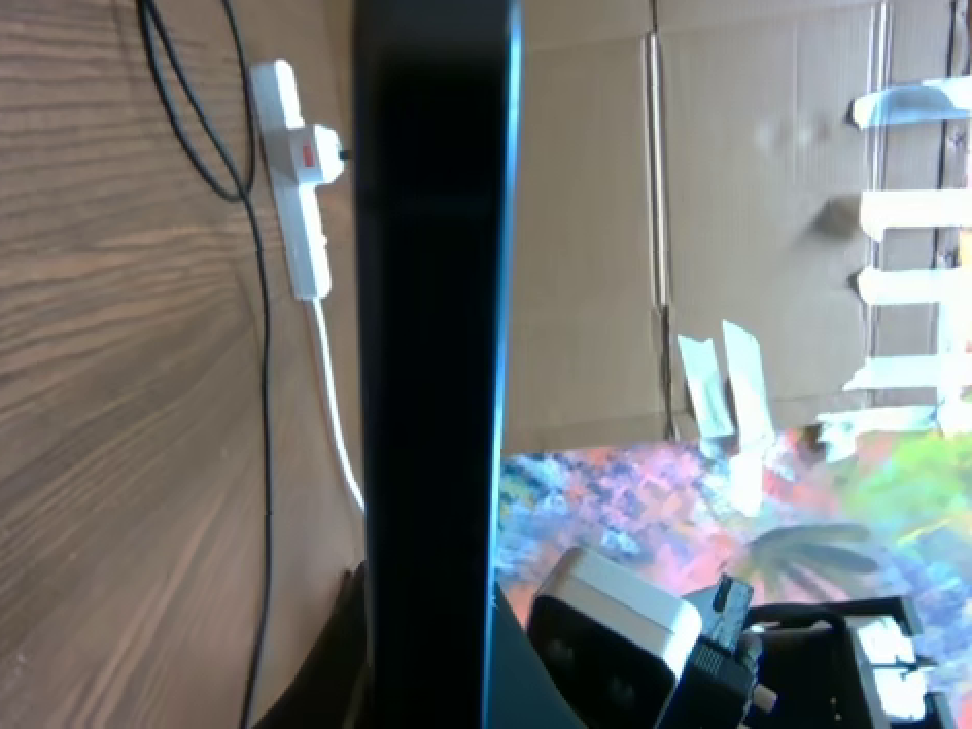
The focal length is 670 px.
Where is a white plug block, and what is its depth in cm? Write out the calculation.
Location: (303, 149)
Opposite edges: (286, 63), (330, 289)
Size in the image = √((330 - 286)² + (289 - 63)²) = 230 px
Real size ≈ 20.4 cm
Depth = focal length × real size / size in the image = 670 × 20.4 / 230 = 59.4 cm
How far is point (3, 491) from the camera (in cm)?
23.0
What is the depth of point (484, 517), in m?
0.055
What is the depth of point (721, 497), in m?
1.095
